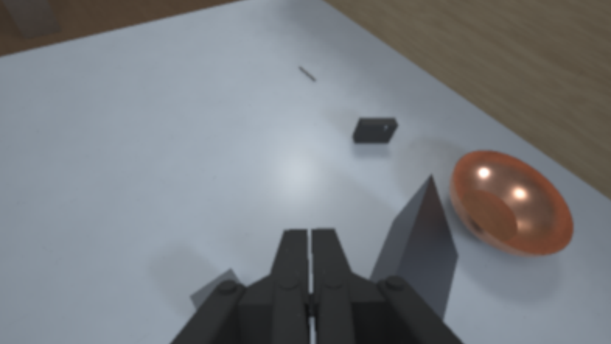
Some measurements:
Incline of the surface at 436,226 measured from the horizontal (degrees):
50°
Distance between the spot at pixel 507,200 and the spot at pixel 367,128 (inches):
8.3 inches
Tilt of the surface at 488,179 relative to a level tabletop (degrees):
39°
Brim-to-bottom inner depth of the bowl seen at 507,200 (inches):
1.7 inches
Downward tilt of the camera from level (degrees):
53°
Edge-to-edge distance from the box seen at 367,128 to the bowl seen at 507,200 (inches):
3.4 inches
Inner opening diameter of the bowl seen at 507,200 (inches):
5.5 inches
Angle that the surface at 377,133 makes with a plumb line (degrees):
2°
